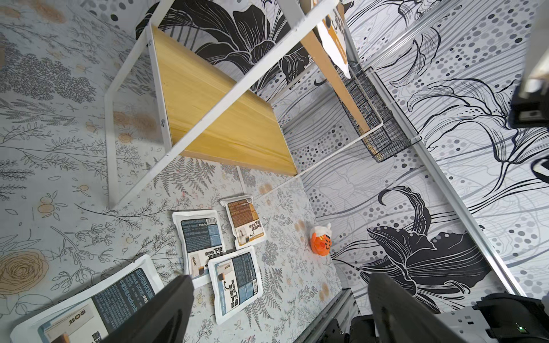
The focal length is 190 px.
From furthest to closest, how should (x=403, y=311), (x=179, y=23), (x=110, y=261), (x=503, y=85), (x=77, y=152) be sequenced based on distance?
(x=503, y=85) > (x=179, y=23) > (x=77, y=152) > (x=110, y=261) > (x=403, y=311)

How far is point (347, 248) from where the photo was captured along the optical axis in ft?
2.614

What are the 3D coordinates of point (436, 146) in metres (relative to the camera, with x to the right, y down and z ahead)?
(0.551, -0.084, 0.671)

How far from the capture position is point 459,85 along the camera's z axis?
66.0 cm

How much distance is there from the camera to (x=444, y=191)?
0.620 metres

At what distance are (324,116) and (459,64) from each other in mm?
489

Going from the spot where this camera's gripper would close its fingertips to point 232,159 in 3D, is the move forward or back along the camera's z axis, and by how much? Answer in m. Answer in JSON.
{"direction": "forward", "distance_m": 0.190}

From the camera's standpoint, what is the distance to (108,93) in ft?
1.126

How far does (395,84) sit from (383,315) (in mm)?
896

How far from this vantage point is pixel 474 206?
23.44 inches

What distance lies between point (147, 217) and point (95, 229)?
0.065 metres

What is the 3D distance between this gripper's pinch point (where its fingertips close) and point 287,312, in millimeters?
446

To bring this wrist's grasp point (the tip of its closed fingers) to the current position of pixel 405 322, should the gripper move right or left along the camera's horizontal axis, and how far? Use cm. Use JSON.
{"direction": "right", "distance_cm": 4.4}

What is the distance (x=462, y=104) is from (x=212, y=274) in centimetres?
88.3

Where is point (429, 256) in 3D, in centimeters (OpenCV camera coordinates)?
(50.8, 26.3, 64.6)

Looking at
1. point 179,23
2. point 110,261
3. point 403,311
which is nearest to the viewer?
point 403,311

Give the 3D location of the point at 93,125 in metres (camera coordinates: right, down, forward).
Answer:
(-0.297, -0.071, 0.312)

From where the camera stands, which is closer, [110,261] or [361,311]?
[110,261]

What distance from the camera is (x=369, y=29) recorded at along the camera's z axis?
2.293 ft

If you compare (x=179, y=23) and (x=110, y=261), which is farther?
(x=179, y=23)

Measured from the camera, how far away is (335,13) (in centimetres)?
18.6

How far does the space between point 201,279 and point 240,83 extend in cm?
30.8

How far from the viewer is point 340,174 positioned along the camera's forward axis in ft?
2.770

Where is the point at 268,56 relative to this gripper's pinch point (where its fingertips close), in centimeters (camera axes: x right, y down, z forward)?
(-0.7, -13.4, 5.4)

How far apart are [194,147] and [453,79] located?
2.880 ft

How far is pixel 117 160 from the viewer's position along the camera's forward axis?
0.315 m
